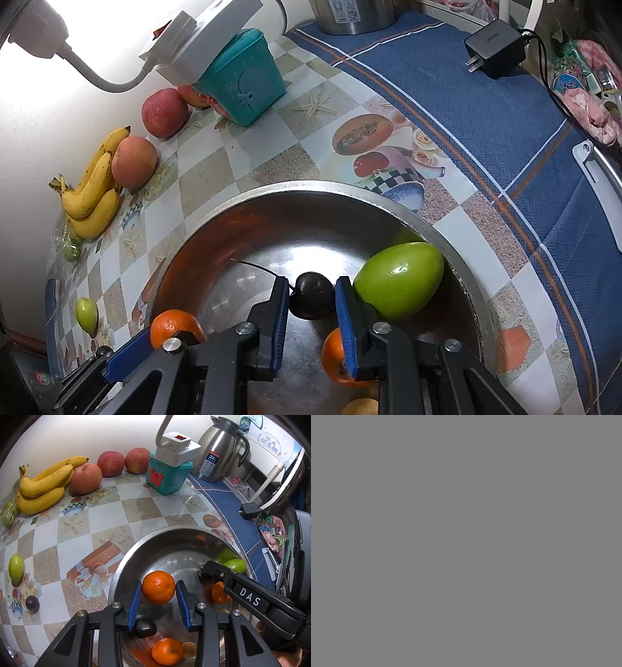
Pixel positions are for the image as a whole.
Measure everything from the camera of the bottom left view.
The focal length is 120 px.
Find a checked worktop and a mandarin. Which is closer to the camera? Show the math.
Checked worktop: at (101, 516), depth ≈ 19.2 cm
Mandarin: at (158, 587), depth ≈ 11.0 cm
Depths: 11.0 < 19.2
Closer to the camera: mandarin
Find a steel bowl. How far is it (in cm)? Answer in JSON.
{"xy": [136, 550], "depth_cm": 14.7}
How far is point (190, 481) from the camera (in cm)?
31.5
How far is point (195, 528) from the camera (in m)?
0.184
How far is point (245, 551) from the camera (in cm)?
24.2
